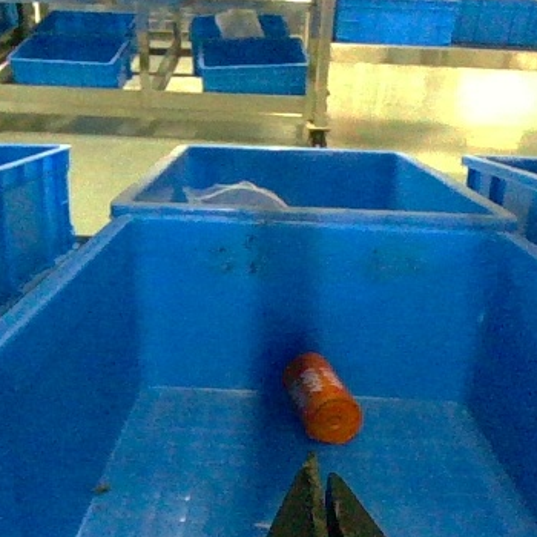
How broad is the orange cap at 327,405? about 4.1 cm
